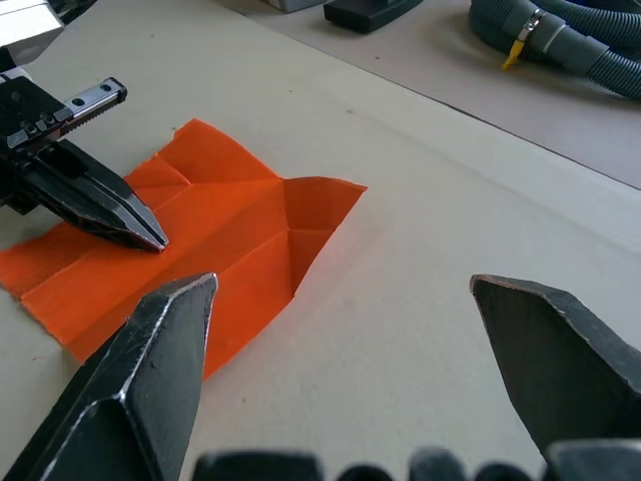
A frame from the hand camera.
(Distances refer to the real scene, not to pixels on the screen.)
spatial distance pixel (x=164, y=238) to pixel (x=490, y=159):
0.197 m
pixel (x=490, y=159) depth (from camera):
0.241 m
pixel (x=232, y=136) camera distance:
0.252 m
